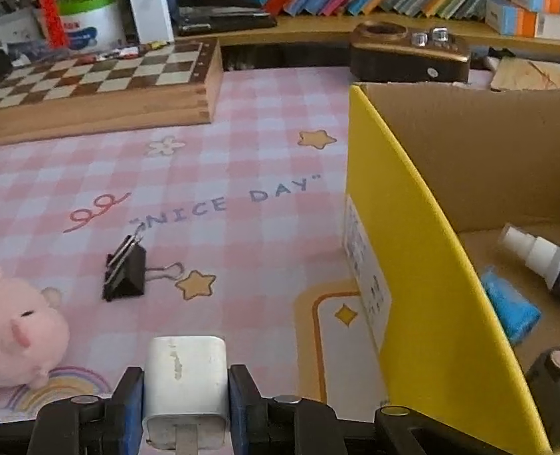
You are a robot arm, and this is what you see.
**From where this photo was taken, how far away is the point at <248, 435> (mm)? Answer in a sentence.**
The point at <248, 435> has a depth from the camera of 91mm.

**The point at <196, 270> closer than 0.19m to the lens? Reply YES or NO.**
NO

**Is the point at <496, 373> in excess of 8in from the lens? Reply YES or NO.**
NO

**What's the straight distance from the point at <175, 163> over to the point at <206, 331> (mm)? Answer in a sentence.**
The vector from the point at <175, 163> to the point at <206, 331> has a length of 188mm.

